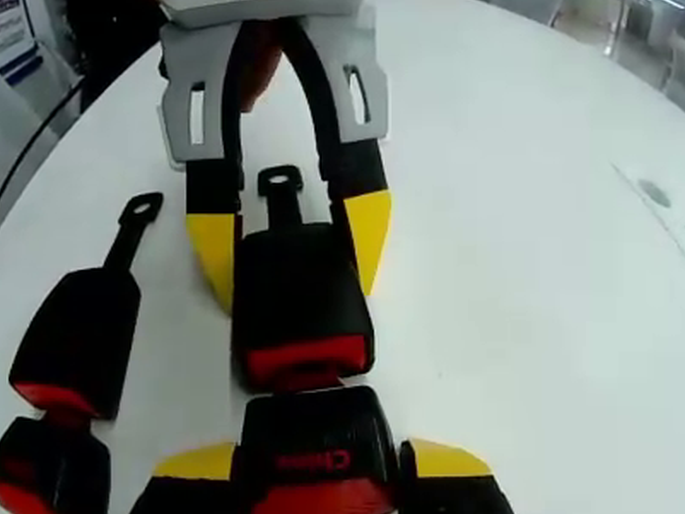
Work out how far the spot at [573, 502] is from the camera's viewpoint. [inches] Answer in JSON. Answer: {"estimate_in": 3.9}
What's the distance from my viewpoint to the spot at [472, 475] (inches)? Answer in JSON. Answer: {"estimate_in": 3.1}
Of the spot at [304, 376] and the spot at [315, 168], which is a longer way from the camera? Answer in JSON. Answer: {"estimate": "spot at [315, 168]"}
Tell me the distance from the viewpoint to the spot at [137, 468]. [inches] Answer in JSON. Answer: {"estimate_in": 4.2}
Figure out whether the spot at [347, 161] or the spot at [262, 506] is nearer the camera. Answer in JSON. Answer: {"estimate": "spot at [262, 506]"}
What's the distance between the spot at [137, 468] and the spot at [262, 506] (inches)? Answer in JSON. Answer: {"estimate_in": 2.5}
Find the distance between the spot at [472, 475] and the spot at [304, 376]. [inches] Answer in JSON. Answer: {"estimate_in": 2.7}
